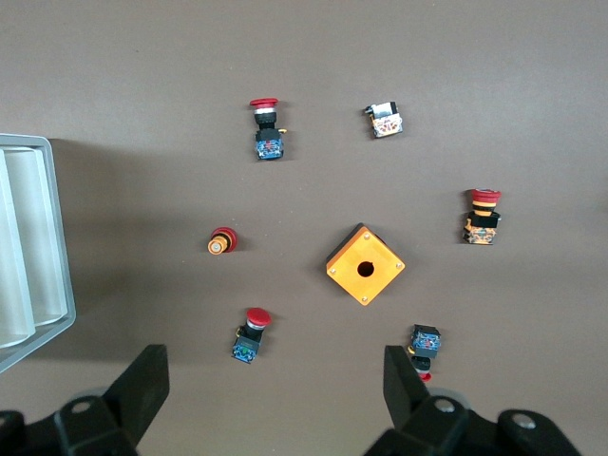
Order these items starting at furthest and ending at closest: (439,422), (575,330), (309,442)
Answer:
(309,442) → (575,330) → (439,422)

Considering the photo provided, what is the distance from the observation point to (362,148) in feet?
1.67

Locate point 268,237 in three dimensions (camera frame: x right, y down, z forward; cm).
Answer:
(-5.6, 0.9, 54.0)

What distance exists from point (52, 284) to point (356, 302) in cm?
45.4

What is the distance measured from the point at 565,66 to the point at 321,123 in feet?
1.07

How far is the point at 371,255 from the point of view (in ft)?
1.56

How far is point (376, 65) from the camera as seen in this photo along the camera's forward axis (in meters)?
0.48

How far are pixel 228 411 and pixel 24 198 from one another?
441 mm

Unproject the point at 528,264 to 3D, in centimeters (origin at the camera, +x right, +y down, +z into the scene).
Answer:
(32.5, 4.8, 53.6)

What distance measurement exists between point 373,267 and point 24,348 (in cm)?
47.2

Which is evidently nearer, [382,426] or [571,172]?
[571,172]

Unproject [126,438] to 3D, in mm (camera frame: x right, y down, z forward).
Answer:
(-43, 49, 87)

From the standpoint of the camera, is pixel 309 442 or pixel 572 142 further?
pixel 309 442

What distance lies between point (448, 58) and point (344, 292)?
352 mm

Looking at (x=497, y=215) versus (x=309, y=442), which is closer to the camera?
(x=497, y=215)

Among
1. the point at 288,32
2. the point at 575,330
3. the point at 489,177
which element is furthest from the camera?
the point at 575,330

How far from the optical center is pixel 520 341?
0.56 m

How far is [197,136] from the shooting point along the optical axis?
1.681 feet

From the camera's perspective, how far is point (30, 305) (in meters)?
0.49

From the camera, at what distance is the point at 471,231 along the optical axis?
1.654 ft

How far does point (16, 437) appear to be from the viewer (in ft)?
0.32

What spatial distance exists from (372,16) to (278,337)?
473 millimetres

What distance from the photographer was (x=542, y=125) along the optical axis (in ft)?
1.62
